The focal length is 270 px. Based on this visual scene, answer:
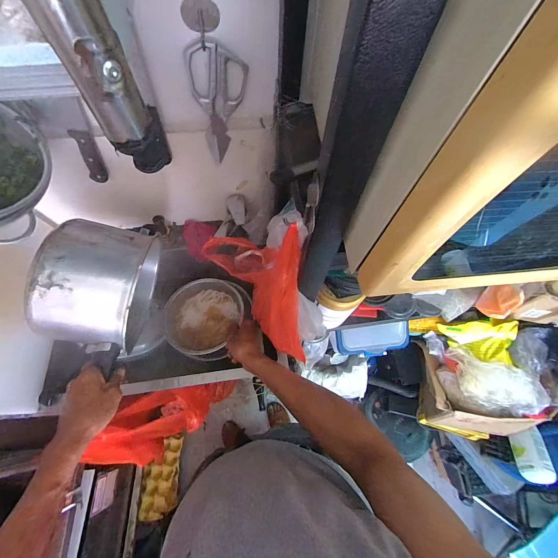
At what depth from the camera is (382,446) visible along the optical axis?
0.381 m

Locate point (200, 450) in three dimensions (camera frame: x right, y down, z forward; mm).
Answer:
(-364, 793, 1252)

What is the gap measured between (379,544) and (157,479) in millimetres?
1114

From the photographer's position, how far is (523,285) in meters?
0.587

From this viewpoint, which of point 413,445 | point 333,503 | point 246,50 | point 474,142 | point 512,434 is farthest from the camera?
point 413,445

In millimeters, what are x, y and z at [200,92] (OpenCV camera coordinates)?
(-129, -308, 447)

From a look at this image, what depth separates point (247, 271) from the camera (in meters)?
0.514

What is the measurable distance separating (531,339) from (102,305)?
110.3cm

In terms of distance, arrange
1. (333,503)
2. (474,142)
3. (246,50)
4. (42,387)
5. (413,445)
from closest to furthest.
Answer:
1. (474,142)
2. (333,503)
3. (246,50)
4. (42,387)
5. (413,445)

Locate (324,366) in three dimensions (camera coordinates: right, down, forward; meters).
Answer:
(0.190, 0.365, 1.124)

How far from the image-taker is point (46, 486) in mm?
336

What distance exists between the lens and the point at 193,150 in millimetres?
538

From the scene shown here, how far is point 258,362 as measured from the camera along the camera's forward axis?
506 mm

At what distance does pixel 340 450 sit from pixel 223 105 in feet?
1.921

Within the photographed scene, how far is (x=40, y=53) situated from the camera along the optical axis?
0.132 metres

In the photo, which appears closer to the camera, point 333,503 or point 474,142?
point 474,142

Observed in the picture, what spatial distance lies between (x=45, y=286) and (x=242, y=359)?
1.095ft

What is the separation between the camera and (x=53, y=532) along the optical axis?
33.2cm

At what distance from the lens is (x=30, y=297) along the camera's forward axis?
39.6 cm

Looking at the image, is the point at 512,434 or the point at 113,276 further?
the point at 512,434

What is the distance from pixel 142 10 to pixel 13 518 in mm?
635

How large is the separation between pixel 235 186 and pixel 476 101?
57.8 centimetres

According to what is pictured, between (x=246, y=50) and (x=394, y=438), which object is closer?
(x=246, y=50)
